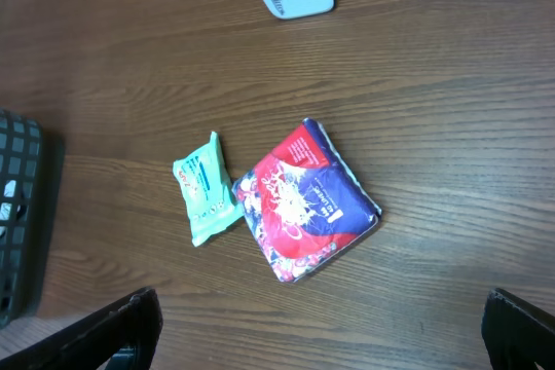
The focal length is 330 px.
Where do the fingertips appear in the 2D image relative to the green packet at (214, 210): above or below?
below

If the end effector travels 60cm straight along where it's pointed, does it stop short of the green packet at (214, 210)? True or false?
false

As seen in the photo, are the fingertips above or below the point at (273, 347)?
above

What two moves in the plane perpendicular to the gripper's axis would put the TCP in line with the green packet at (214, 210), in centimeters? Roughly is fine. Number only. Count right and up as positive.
-14, -13

